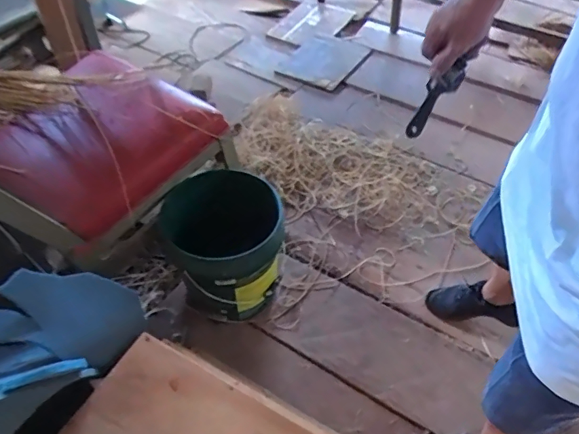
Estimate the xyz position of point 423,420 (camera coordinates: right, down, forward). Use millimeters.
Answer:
(329, 497, 1154)

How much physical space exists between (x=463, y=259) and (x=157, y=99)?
0.984m

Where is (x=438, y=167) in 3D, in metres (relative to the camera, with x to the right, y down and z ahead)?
(0.531, -0.176, 1.682)

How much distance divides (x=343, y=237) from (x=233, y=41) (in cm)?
122.1

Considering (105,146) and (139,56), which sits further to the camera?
(139,56)

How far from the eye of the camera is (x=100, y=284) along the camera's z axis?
3.125 ft

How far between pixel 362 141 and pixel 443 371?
34.69 inches

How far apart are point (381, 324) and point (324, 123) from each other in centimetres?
82.1

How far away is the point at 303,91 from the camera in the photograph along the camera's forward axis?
6.381 feet

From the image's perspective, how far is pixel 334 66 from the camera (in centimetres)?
207.2

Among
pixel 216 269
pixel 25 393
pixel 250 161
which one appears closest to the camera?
pixel 25 393

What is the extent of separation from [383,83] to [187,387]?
5.198 feet

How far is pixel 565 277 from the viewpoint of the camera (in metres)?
0.495

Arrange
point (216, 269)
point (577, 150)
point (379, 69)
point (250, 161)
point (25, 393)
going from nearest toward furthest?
point (577, 150) → point (25, 393) → point (216, 269) → point (250, 161) → point (379, 69)

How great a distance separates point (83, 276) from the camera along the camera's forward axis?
0.938 metres

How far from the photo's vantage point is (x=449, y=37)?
25.27 inches

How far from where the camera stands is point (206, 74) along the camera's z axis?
200.0 cm

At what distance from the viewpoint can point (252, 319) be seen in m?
1.322

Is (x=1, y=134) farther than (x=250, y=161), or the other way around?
(x=250, y=161)

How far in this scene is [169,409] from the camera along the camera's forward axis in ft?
2.882

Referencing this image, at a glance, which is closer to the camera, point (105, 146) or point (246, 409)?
point (246, 409)

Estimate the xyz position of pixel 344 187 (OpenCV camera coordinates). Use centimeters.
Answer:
(18.8, -10.1, 162.8)

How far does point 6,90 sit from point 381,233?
1038mm
